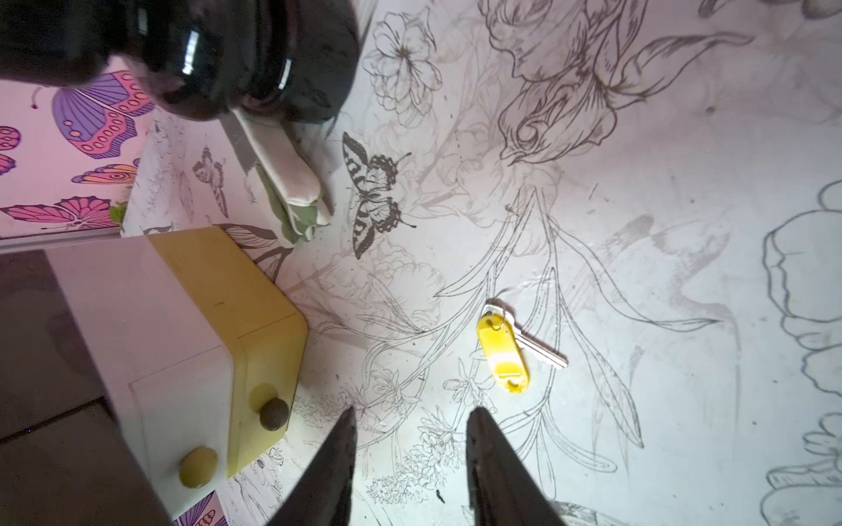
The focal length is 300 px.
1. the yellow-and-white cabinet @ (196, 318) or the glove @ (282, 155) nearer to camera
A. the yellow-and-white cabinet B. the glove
B
